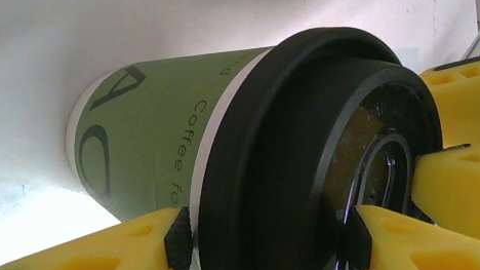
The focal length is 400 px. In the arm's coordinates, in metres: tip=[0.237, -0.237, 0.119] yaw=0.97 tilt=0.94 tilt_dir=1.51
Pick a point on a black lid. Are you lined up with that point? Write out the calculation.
Black lid: pixel (280, 170)
Spot straight below the gripper: (266, 227)
Gap right in the image ≈ -0.005 m (as if seen from straight overhead; perspective puts the point's pixel right of the landing spot)
Gap up in the image ≈ 0.016 m
Image right, in the arm's axes = (cos(yaw), sin(yaw)) = (cos(0.97), sin(0.97)) = (0.565, 0.825)
Image up, in the arm's axes = (-sin(yaw), cos(yaw)) = (-0.825, 0.565)
Move = gap right × image right + gap up × image up = -0.005 × (0.565, 0.825) + 0.016 × (-0.825, 0.565) = (-0.016, 0.005) m
Target = tip + move = (0.237, -0.237) + (-0.016, 0.005) = (0.221, -0.232) m
Distance to move = √((-0.016)² + 0.005²) = 0.017 m
Lined up (within 0.02 m)? 0.017 < 0.02, so yes
